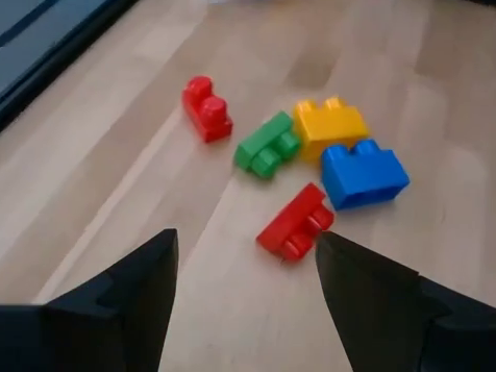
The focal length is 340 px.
(1) Across the image, toward the green block @ x=271, y=146, which way does the blue two-stud plastic brick @ x=366, y=178 need to go? Left or right?
(1) right
(2) left
Solution: 2
(2) Is the measured width of the blue two-stud plastic brick @ x=366, y=178 below 6.6in?
(1) Yes
(2) No
Solution: 1
(3) if the fingers only open to 2in, is the green block @ x=271, y=146 narrow enough for them?
(1) Yes
(2) No
Solution: 1
